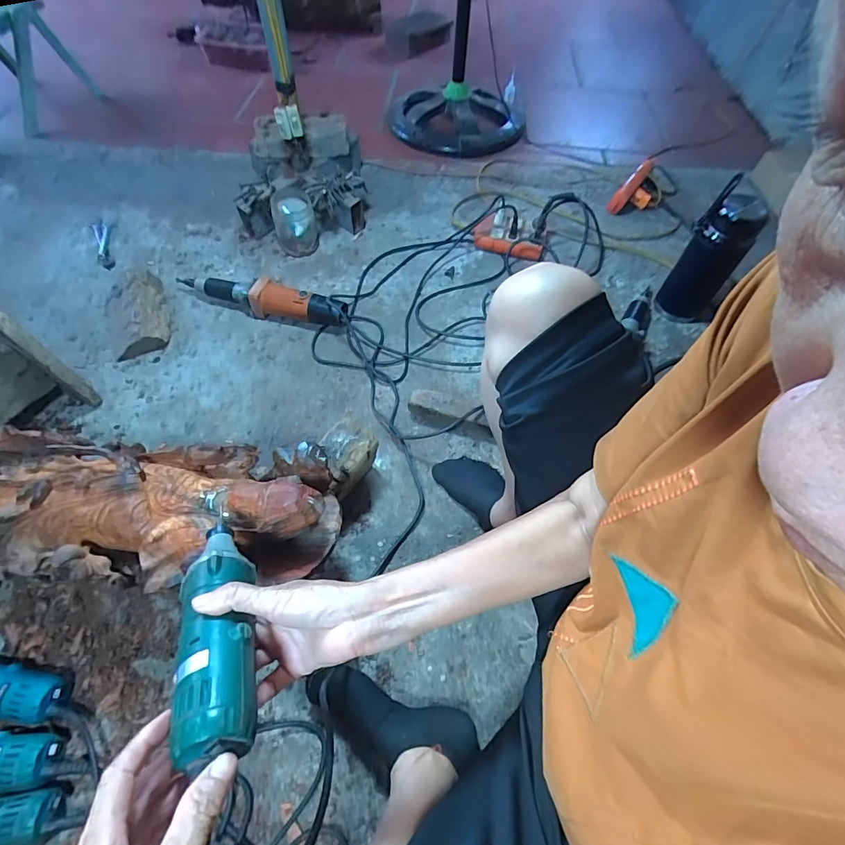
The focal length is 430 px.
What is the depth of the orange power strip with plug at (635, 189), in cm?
112.5
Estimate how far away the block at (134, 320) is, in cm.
91.7
